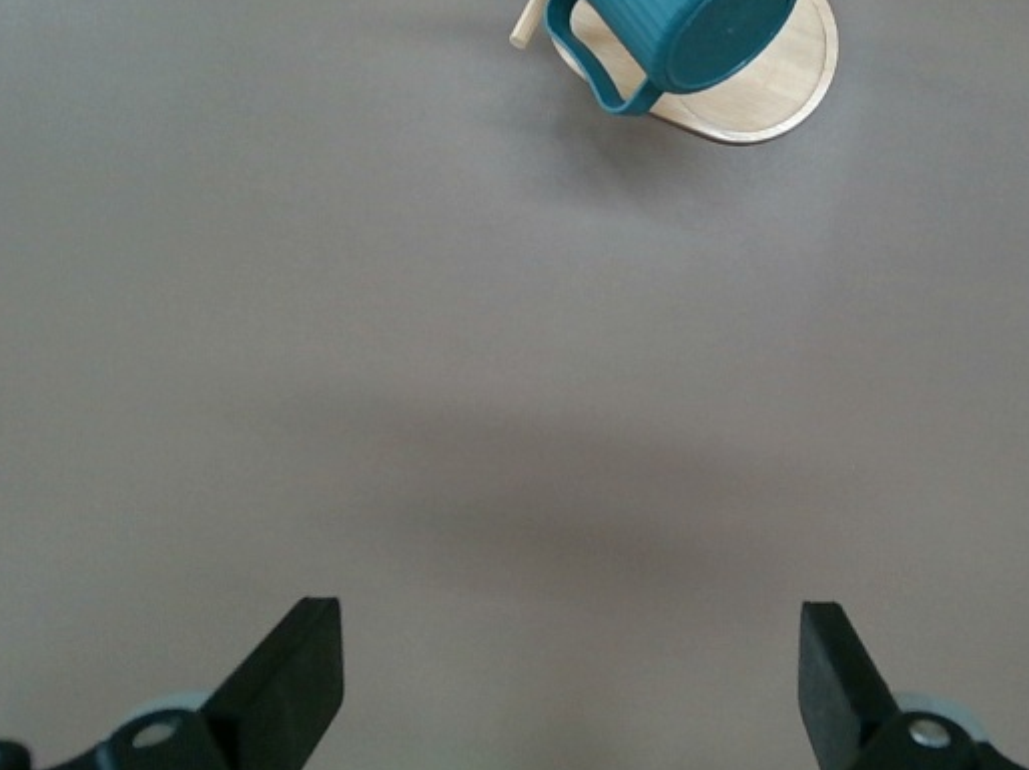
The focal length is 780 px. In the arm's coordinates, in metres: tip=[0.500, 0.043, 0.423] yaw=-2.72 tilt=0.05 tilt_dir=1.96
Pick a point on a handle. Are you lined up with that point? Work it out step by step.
Handle: pixel (592, 69)
Where the gripper would land: (611, 328)
Gap right in the image ≈ -0.002 m
Gap up in the image ≈ 0.157 m
Image right, in the arm's axes = (cos(yaw), sin(yaw)) = (cos(-2.72), sin(-2.72)) = (-0.912, -0.409)
Image up, in the arm's axes = (-sin(yaw), cos(yaw)) = (0.409, -0.912)
Move = gap right × image right + gap up × image up = -0.002 × (-0.912, -0.409) + 0.157 × (0.409, -0.912) = (0.066, -0.142) m
Target = tip + move = (0.500, 0.043) + (0.066, -0.142) = (0.566, -0.099) m
Distance to move = √(0.066² + (-0.142)²) = 0.157 m
Lined up (within 0.02 m)? 0.157 ≥ 0.02, so no
